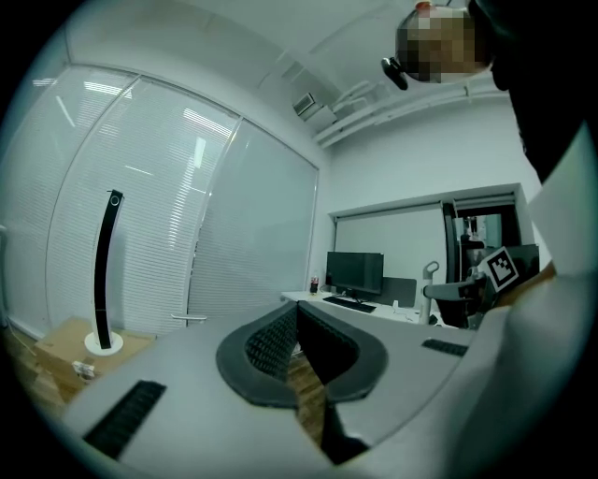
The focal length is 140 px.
From the viewpoint of this photo, the spot at 173,291 is 731 millimetres away.
From the viewpoint of this photo, the spot at 188,224 is 830 millimetres away.
From the viewpoint of this photo, the spot at 212,231 is 947 millimetres away.
From the viewpoint of this photo, the spot at 276,113 is 1345 millimetres away.
From the viewpoint of this photo, the spot at 397,276 is 1218 millimetres away.
